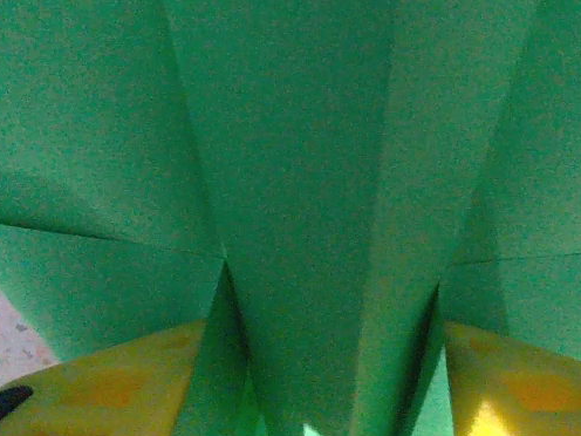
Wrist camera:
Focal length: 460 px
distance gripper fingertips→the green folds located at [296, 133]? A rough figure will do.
About 5 cm.
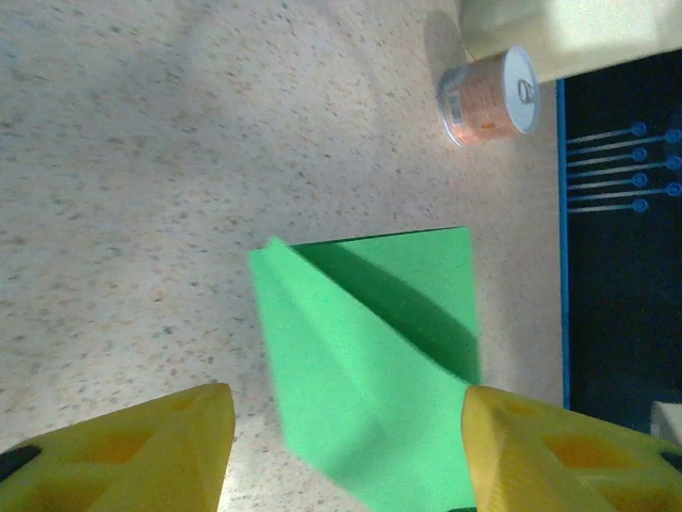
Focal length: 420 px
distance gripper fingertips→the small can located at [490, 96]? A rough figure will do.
About 33 cm.
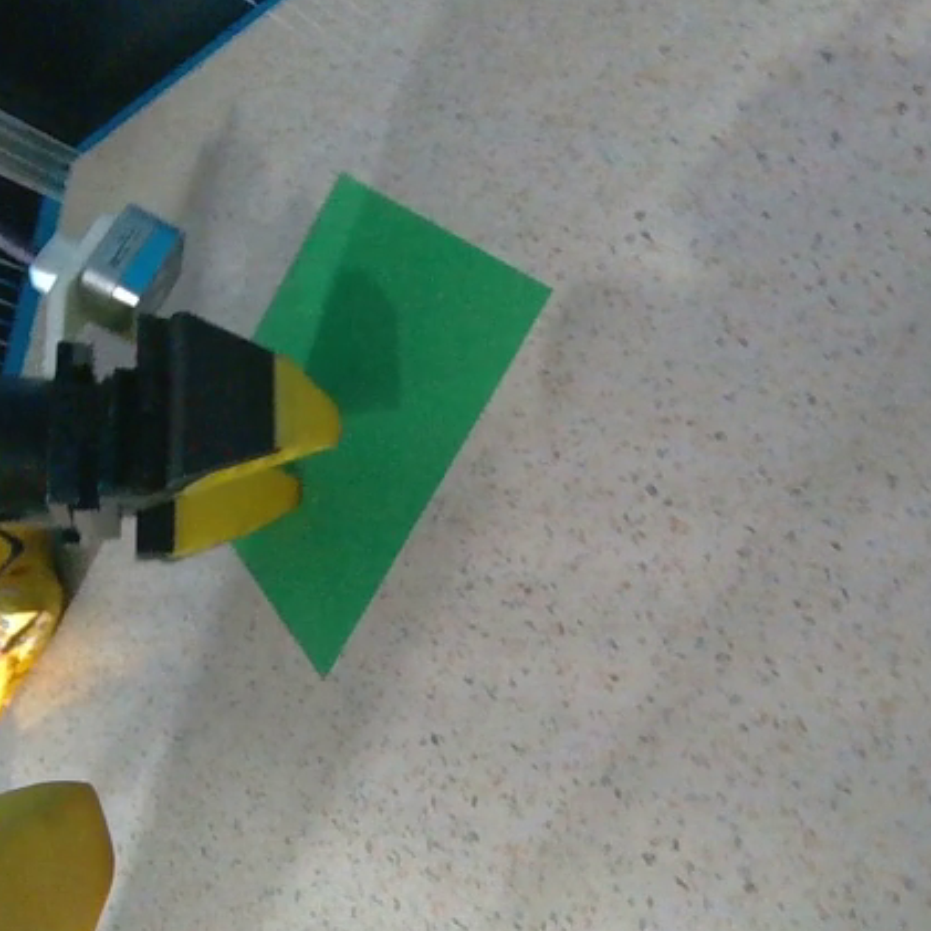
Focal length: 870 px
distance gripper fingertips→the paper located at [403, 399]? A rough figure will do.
About 30 cm.
